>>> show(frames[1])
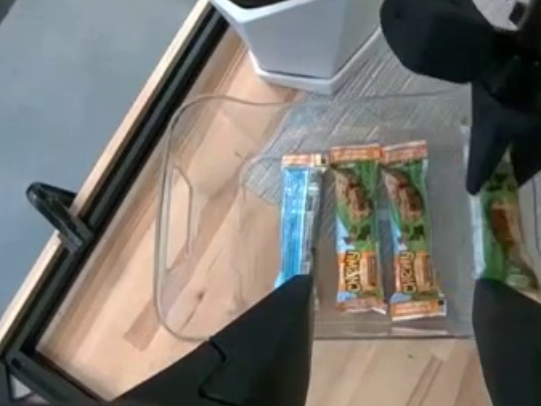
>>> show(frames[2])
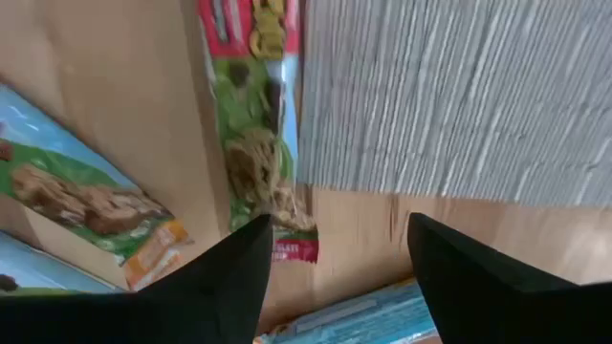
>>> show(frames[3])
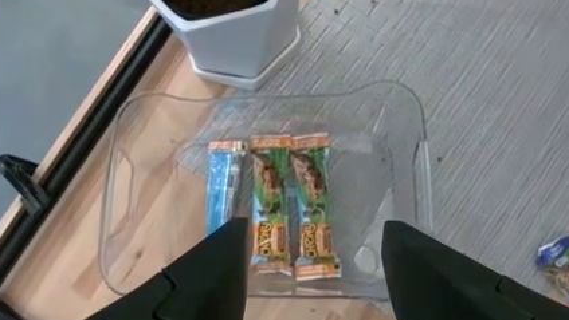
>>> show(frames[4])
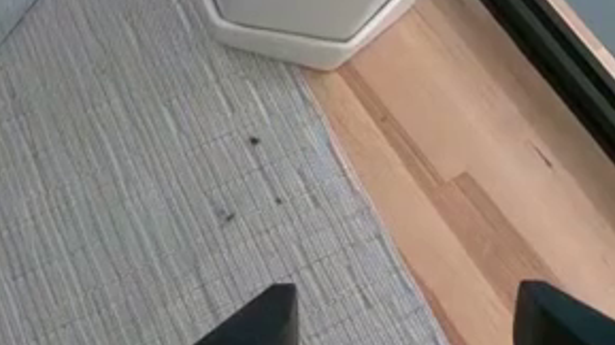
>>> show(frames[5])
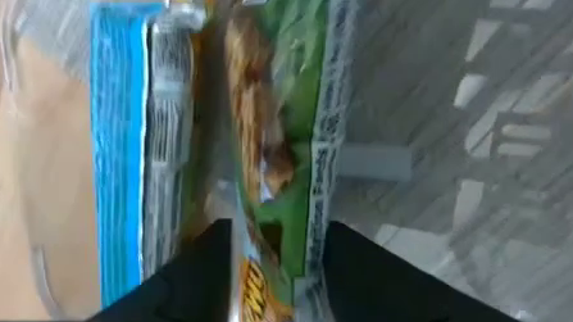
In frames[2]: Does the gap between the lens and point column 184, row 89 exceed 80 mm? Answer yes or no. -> Yes.
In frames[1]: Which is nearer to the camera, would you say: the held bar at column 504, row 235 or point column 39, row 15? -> held bar at column 504, row 235
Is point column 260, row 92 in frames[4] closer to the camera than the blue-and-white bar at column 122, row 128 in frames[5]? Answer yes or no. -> No.
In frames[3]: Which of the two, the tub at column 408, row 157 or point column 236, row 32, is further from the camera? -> tub at column 408, row 157
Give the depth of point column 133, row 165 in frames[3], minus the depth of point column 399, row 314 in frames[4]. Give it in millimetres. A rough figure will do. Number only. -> 167
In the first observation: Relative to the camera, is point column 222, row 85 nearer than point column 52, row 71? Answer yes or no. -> Yes.
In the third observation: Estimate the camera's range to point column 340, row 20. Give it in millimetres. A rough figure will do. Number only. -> 495
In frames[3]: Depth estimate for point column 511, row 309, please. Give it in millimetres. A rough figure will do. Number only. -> 65
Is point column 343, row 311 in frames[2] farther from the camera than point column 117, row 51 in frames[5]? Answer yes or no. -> Yes.
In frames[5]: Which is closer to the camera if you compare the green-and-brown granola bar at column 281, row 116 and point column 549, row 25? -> green-and-brown granola bar at column 281, row 116
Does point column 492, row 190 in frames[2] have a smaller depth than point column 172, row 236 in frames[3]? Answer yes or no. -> Yes.
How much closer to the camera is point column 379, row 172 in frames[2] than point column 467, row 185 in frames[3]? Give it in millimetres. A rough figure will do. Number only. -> 300
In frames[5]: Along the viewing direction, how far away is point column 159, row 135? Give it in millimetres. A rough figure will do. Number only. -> 115
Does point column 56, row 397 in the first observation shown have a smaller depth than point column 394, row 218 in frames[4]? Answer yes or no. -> No.
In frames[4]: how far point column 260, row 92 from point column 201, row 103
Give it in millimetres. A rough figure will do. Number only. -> 31
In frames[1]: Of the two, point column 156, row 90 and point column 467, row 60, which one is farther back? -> point column 156, row 90
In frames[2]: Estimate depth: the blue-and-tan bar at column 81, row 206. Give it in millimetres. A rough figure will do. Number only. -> 126
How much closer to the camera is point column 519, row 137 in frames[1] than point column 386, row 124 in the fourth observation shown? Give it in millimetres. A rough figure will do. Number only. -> 74
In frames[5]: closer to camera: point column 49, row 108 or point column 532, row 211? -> point column 532, row 211
